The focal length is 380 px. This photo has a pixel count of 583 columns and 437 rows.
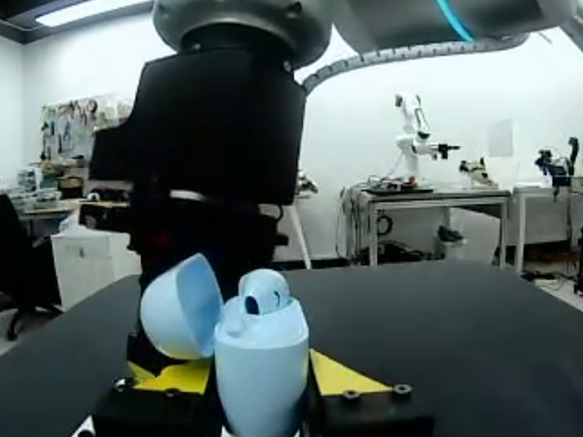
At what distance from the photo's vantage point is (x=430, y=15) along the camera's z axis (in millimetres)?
186

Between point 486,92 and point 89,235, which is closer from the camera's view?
point 89,235

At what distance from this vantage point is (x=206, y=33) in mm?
158

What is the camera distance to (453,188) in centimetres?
234.1

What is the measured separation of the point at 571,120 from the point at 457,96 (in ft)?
4.284

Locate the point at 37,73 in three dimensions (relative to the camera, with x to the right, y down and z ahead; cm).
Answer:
(-258.4, -148.9, 305.5)

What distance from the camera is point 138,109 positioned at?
0.545ft

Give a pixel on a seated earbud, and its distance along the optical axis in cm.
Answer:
[268, 289], 10.4 cm

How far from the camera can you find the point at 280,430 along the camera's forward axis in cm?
9.5

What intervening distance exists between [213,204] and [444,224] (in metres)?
3.228

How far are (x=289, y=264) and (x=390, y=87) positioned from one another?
1.708m

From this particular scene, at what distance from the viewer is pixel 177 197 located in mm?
144

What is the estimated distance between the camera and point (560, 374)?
0.851 ft

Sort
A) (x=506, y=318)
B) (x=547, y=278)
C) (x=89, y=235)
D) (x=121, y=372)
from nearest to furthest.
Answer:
(x=121, y=372) → (x=506, y=318) → (x=89, y=235) → (x=547, y=278)

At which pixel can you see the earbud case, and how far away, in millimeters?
(260,380), 91 millimeters

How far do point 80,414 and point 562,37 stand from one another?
4379mm

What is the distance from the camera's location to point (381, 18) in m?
0.201

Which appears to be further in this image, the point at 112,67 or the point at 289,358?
the point at 112,67

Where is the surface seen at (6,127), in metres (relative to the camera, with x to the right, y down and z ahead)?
(-2.768, -0.886, 2.877)
